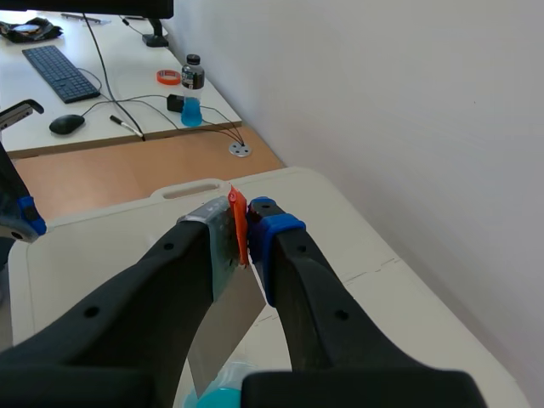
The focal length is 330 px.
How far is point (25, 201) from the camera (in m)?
0.253
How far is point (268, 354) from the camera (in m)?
0.418
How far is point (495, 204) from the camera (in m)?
0.551
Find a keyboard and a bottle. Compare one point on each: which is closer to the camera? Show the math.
Keyboard: pixel (59, 72), depth: about 112.9 cm
Bottle: pixel (191, 71), depth: about 96.0 cm
Compare the depths: 96.0 < 112.9
Closer: bottle
